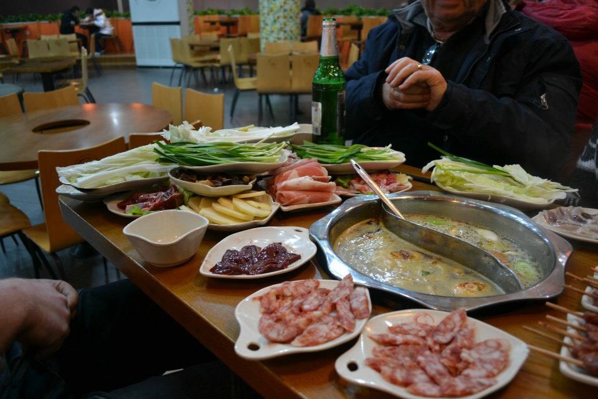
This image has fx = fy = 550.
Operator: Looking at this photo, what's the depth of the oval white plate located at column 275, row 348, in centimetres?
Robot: 69.4 cm
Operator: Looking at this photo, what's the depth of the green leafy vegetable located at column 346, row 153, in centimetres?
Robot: 125.3 cm
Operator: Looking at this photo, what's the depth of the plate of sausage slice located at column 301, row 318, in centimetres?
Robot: 73.3 cm
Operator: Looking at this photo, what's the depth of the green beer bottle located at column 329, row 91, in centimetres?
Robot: 135.4 cm
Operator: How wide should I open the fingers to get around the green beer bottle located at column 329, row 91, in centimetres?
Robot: 8.0 cm
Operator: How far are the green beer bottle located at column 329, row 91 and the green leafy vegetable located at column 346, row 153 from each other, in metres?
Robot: 0.192 m
